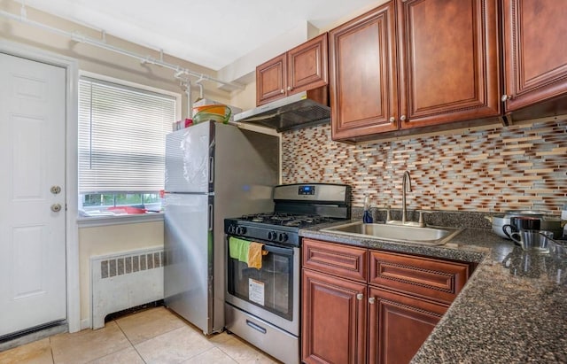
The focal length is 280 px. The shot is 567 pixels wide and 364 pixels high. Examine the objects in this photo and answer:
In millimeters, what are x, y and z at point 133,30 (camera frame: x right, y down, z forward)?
(-1297, -1308, 2428)

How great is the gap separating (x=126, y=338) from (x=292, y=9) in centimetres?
282

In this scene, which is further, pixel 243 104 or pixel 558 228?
pixel 243 104

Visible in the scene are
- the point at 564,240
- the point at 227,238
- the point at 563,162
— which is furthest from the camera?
the point at 227,238

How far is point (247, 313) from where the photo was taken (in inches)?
81.0

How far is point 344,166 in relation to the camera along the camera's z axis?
229 centimetres

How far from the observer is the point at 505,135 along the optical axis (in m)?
1.58

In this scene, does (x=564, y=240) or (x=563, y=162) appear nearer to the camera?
(x=564, y=240)

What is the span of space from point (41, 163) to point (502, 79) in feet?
9.94

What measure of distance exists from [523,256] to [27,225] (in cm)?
300

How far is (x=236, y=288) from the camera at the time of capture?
216 centimetres

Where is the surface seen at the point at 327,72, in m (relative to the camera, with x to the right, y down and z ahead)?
(0.31, -0.78, 1.99)

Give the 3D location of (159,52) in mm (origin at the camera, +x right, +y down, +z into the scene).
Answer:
(-1223, -1280, 2781)

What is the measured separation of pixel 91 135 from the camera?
2.46m

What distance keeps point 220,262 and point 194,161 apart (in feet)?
2.71

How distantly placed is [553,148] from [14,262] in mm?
3503

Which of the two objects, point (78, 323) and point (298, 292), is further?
point (78, 323)

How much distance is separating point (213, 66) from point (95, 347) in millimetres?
2793

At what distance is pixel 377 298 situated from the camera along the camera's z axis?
1402 millimetres

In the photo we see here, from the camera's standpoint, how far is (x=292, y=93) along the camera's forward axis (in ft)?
7.14

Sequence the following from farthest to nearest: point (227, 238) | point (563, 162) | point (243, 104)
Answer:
point (243, 104), point (227, 238), point (563, 162)

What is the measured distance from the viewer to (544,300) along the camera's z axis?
613mm

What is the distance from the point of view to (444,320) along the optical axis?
21.4 inches
